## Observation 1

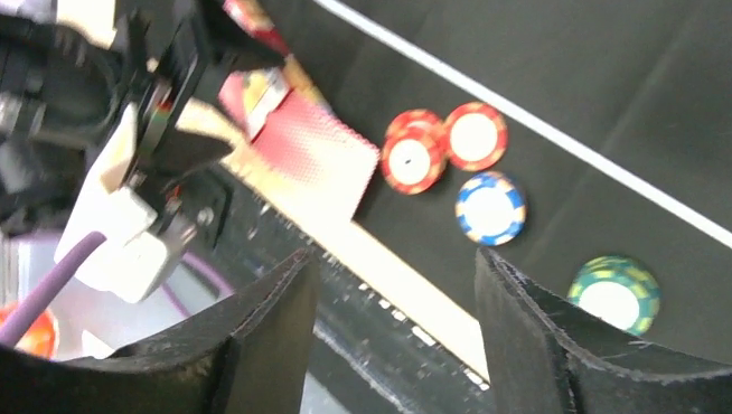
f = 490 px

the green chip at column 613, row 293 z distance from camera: 243mm
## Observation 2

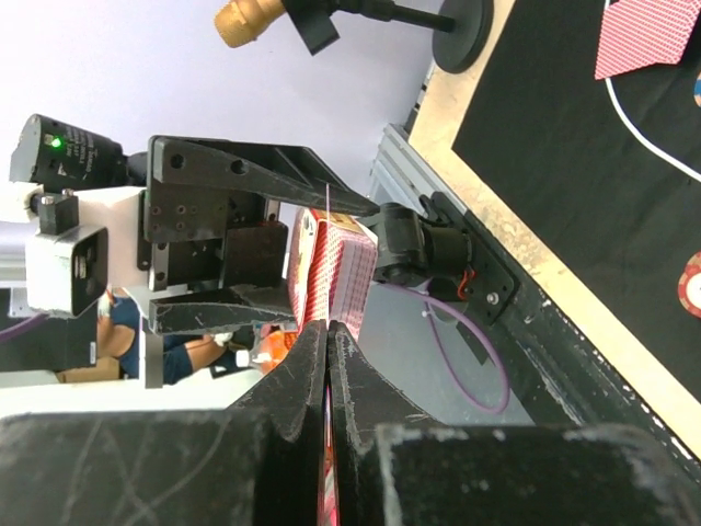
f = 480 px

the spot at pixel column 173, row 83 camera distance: 649mm
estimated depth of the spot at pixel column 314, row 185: 276mm
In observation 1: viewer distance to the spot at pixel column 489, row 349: 118mm
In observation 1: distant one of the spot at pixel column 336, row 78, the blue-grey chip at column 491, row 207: The spot at pixel column 336, row 78
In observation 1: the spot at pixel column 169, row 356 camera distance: 70mm
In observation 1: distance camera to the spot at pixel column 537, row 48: 253mm
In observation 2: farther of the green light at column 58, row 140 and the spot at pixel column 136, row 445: The green light at column 58, row 140
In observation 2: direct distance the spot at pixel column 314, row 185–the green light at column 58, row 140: 163mm
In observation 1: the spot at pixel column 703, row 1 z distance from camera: 205mm
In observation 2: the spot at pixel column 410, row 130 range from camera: 770mm
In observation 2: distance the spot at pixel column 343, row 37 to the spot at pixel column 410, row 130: 176mm
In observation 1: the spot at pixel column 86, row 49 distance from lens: 241mm
